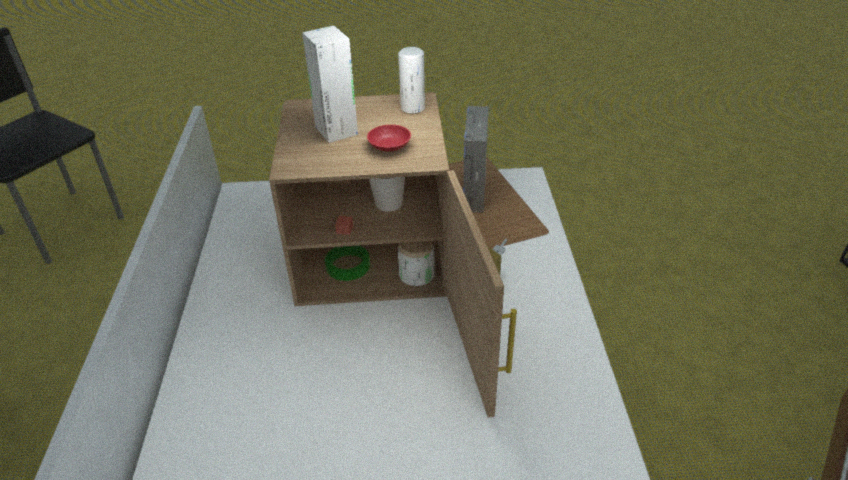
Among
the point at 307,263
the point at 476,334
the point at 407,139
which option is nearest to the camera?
the point at 476,334

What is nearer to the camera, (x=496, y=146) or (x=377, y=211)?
(x=377, y=211)

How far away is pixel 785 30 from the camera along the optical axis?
4.769 meters

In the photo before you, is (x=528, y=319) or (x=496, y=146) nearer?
(x=528, y=319)

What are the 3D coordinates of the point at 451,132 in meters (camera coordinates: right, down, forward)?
(0.153, -0.599, 3.794)

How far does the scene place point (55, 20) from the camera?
5.217m

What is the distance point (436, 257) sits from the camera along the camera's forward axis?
1.614 metres

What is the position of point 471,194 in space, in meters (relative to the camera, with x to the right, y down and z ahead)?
(0.120, -0.115, 1.726)

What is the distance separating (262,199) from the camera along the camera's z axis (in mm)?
1829

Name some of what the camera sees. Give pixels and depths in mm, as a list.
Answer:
- can (412, 80): 1427 mm
- block (344, 225): 1412 mm

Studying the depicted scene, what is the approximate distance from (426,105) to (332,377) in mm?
622

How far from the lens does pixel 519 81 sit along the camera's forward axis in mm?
4256

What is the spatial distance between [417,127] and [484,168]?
0.292 metres

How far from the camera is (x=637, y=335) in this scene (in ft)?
8.523

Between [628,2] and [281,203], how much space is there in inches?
182.82

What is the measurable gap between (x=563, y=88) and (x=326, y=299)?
3056 mm

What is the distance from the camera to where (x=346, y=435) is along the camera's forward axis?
1.249m

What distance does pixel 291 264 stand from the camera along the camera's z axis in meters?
1.446
